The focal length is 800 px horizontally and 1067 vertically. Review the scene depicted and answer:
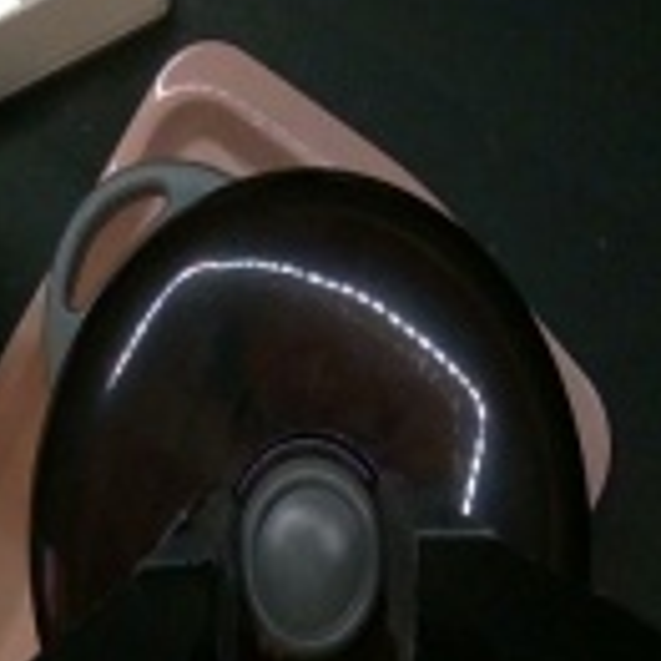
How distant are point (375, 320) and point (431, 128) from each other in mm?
110

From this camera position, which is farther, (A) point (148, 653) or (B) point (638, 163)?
(B) point (638, 163)

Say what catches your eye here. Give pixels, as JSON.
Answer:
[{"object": "dark lid", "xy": [315, 497]}]

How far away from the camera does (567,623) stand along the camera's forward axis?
9.0cm

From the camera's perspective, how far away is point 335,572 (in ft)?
0.40

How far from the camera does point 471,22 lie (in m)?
0.25

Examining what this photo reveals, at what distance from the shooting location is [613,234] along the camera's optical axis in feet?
0.81

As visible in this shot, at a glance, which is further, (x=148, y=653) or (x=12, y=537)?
(x=12, y=537)

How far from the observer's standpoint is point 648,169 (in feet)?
0.82

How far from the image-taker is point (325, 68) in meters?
0.25

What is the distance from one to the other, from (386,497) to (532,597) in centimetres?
3.8

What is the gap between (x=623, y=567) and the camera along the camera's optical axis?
238 mm

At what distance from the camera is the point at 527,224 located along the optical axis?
0.810ft

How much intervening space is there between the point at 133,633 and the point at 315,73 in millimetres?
182

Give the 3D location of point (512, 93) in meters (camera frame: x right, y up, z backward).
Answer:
(0.054, 0.053, -0.250)

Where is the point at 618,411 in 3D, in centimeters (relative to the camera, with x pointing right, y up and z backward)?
(8.5, -1.8, -24.2)

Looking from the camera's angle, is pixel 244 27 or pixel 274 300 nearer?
pixel 274 300

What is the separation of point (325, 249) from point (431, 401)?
29 mm
